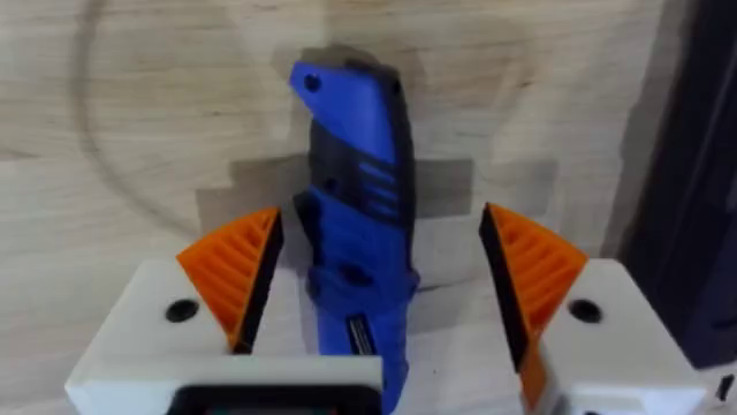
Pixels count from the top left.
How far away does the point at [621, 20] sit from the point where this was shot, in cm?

Around 20.3 centimeters.

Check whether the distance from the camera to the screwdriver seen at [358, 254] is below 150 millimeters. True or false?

false

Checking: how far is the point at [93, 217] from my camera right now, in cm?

The depth is 19.6 centimeters.

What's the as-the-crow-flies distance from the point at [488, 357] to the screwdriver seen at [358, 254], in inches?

approx 6.1 inches

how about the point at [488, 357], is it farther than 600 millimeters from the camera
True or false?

false

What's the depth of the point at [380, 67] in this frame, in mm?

Around 192 millimeters.

